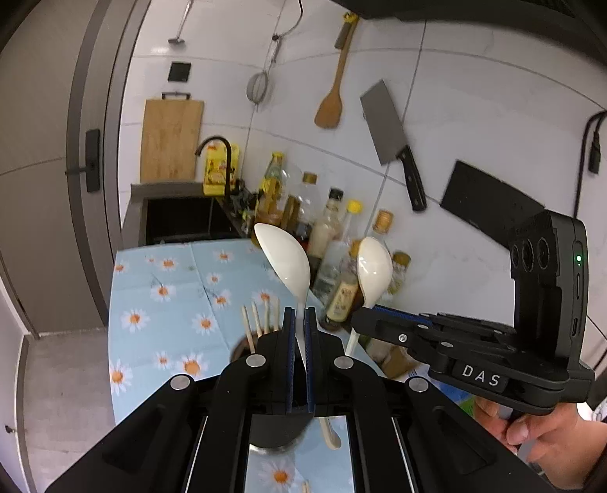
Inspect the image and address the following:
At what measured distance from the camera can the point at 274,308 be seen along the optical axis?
1.668 ft

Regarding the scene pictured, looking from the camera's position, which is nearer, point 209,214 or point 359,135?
point 359,135

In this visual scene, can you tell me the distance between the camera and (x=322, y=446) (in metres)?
0.26

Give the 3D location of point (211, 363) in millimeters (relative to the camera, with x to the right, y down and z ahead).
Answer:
(-153, 195, 348)

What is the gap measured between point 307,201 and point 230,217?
15.45 inches

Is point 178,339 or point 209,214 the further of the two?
point 209,214

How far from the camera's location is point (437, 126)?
346 mm

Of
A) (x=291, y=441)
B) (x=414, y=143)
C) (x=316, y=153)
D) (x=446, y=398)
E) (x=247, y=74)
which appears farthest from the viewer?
(x=247, y=74)

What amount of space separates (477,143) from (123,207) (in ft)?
4.08

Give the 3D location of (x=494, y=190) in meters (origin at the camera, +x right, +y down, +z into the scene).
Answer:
(0.293, -0.088, 0.278)

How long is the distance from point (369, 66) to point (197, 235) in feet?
3.15

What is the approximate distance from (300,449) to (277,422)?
5.62 inches

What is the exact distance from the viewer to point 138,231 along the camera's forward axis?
63.3cm

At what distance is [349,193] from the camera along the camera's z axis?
1.811 ft

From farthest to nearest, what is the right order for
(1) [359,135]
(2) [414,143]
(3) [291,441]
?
(1) [359,135], (2) [414,143], (3) [291,441]

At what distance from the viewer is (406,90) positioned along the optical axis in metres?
0.38

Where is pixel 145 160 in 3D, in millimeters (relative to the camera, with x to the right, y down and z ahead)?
(-663, -369, 812)

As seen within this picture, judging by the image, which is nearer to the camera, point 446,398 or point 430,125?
point 446,398

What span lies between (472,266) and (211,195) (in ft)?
3.29

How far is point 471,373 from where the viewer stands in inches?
3.11

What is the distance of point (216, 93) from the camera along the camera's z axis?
33.05 inches

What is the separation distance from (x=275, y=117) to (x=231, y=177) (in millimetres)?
336

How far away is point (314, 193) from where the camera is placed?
57.3 centimetres
